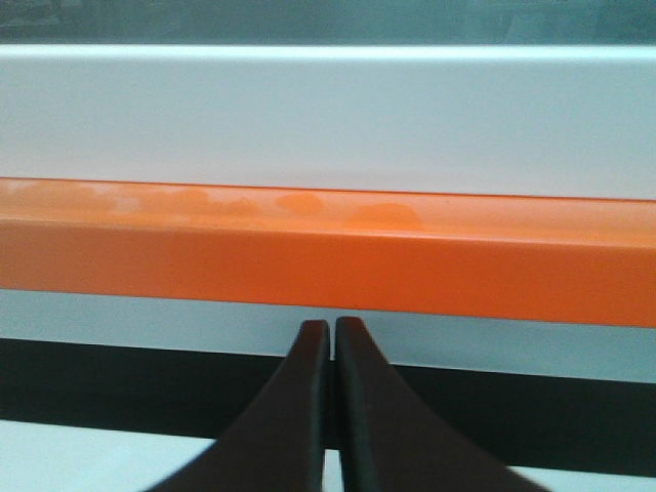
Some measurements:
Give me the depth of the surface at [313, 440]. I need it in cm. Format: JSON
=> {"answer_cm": 7.1}
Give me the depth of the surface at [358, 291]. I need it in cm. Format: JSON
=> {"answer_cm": 12.3}
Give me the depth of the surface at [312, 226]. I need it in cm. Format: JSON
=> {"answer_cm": 12.1}
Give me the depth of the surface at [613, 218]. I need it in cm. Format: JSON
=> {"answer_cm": 12.1}
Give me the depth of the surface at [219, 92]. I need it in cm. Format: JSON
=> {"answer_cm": 12.5}
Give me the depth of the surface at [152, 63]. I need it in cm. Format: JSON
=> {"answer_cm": 12.2}
